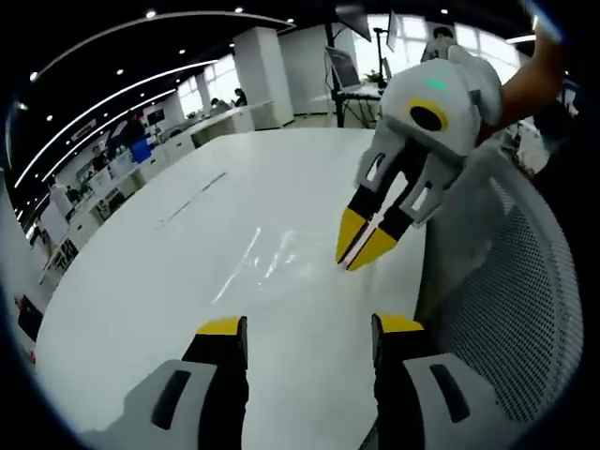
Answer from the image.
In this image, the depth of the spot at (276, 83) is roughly 367.9 cm.
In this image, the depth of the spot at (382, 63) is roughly 119.3 cm.
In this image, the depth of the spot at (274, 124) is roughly 412.6 cm.
